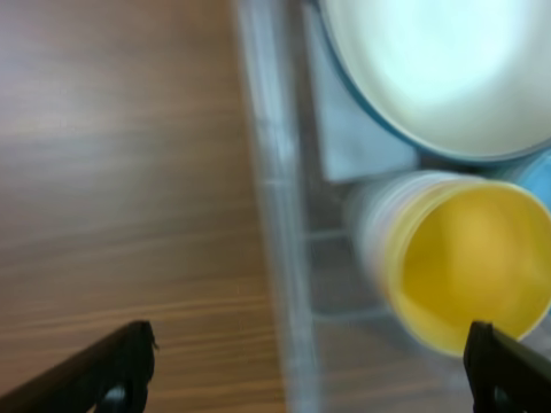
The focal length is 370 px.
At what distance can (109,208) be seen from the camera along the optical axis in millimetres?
289

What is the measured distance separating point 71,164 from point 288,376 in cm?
23.9

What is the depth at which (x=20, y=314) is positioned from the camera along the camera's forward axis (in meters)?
0.304

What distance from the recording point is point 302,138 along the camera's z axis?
10.99 inches

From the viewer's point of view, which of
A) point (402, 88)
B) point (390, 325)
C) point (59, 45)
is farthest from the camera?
point (390, 325)

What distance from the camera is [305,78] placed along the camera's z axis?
271 millimetres

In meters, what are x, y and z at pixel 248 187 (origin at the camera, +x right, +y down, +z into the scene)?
(-0.020, -0.014, 0.287)

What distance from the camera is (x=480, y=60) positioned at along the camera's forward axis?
0.248m

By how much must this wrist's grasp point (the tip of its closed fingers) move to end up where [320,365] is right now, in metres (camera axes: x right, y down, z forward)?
(0.031, 0.102, 0.221)

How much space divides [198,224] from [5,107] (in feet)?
0.501

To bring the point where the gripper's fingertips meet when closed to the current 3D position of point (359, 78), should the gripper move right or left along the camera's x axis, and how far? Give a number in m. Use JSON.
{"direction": "right", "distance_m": 0.041}

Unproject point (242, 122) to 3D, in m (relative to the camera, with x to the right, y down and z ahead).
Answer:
(-0.023, -0.062, 0.277)

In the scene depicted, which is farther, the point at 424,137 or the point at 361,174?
the point at 361,174

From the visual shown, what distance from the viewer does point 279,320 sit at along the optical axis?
30.8 centimetres

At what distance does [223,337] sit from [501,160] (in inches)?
9.62

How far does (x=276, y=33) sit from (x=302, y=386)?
0.932 feet

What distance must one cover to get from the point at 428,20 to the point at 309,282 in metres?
0.211

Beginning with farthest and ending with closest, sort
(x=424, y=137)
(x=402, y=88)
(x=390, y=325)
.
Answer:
(x=390, y=325)
(x=402, y=88)
(x=424, y=137)

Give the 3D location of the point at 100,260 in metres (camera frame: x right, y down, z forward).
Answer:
(-0.132, 0.042, 0.297)

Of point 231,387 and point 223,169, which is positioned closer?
point 223,169

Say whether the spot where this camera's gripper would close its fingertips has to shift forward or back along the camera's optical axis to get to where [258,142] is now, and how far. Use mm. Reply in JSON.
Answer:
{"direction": "forward", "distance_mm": 185}

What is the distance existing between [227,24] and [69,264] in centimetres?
21.3

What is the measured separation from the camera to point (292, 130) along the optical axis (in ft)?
0.912

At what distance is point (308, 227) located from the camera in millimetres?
293

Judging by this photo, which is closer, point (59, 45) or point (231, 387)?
point (59, 45)

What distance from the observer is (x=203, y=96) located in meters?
0.274

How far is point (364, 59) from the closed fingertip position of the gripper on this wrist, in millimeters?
192
